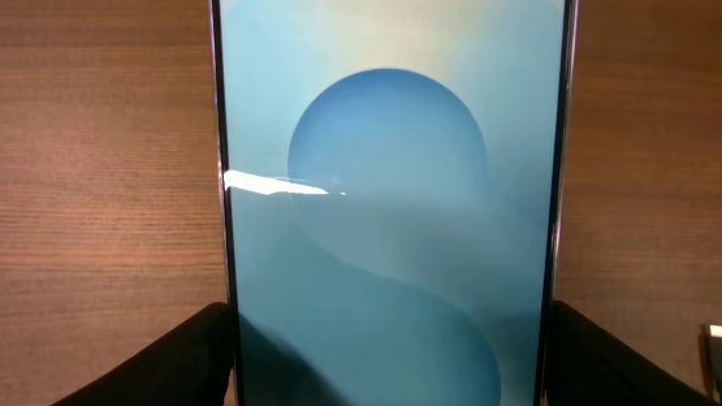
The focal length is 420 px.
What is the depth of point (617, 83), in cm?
30.8
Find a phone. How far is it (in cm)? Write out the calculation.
Pixel: (394, 40)
Edges: (220, 175), (561, 175)
Apparent size = 561 - 220 = 341 px
Actual size ≈ 7.0 cm
Distance from the camera = focal length * actual size / apparent size = 420 * 7.0 / 341 = 8.6 cm
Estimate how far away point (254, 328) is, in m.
0.09
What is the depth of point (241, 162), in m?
0.09
